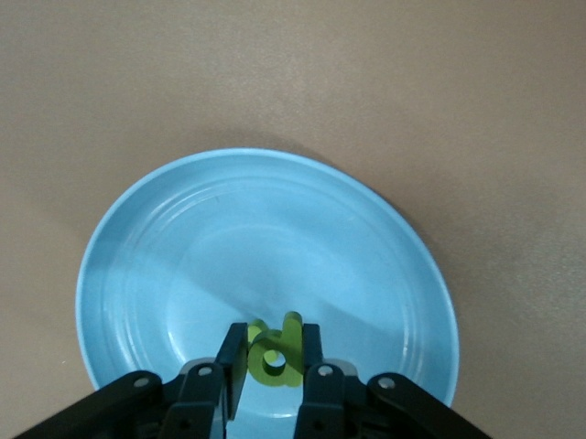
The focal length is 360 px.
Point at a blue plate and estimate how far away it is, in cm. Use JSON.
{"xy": [226, 237], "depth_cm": 18.8}
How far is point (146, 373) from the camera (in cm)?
11.4
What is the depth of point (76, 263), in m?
0.217
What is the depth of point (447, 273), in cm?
17.8
